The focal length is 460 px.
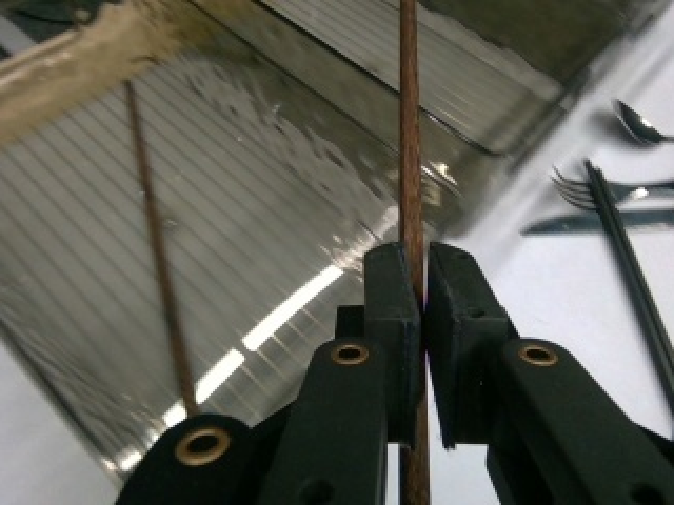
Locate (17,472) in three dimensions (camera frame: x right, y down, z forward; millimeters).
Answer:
(-135, 94, 206)

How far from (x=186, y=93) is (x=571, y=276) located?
0.27 m

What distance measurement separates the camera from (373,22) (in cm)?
36.0

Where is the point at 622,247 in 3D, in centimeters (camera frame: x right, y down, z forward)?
(17.4, -0.3, 26.4)

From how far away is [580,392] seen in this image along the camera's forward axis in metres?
0.06

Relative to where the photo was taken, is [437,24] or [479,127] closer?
[479,127]

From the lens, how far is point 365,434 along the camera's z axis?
0.06 meters

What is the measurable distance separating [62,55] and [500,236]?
290 millimetres

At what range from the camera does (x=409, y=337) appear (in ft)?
0.25

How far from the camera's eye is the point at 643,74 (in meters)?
0.35

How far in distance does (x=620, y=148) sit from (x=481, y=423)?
0.31 m

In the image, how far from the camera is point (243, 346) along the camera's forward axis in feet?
0.77

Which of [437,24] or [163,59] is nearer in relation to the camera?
[163,59]

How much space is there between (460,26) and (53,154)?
0.30 meters

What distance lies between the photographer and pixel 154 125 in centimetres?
29.9

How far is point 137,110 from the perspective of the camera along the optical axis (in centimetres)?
30.4

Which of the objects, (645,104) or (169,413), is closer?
(169,413)
